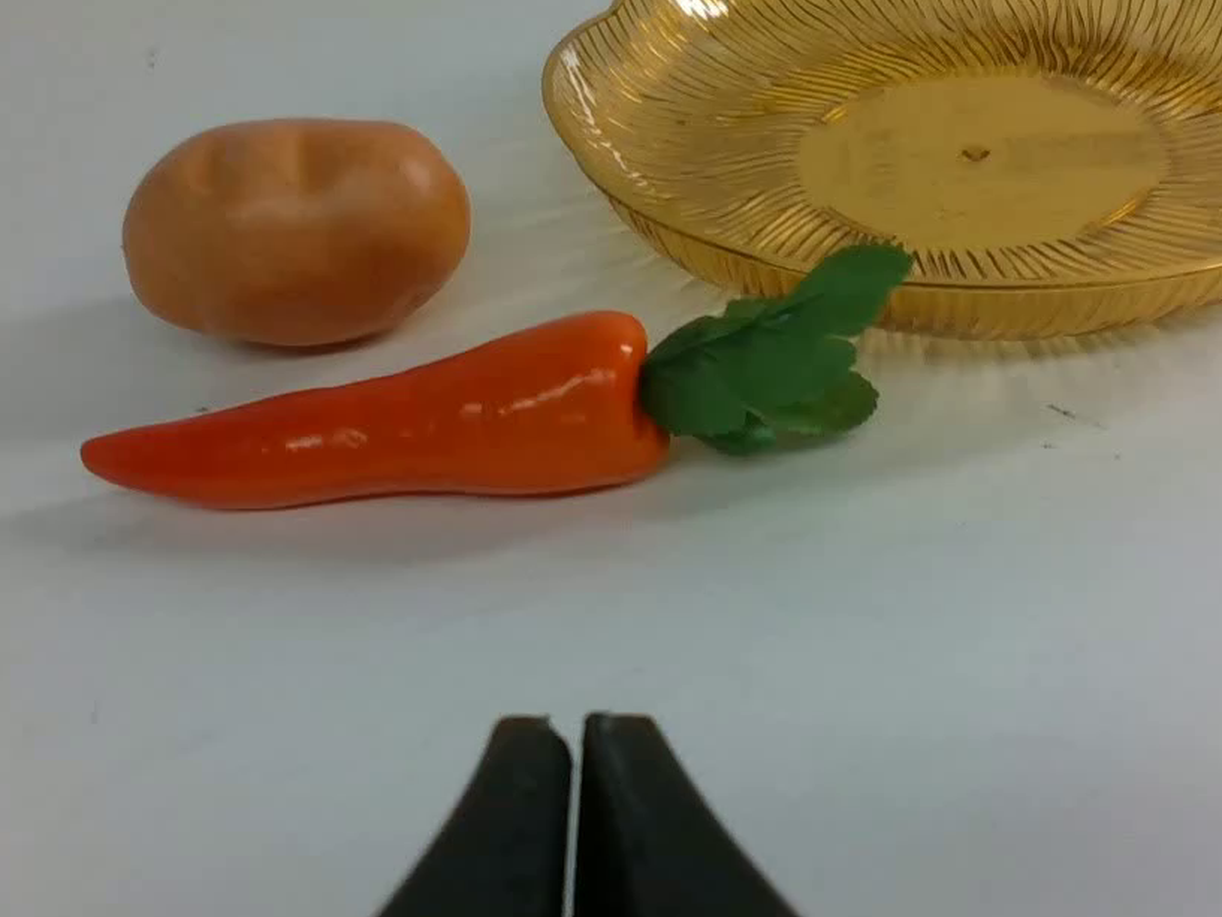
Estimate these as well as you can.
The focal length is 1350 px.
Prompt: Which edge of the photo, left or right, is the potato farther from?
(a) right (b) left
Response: (a) right

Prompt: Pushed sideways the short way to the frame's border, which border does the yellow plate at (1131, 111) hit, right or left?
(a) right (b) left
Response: (a) right

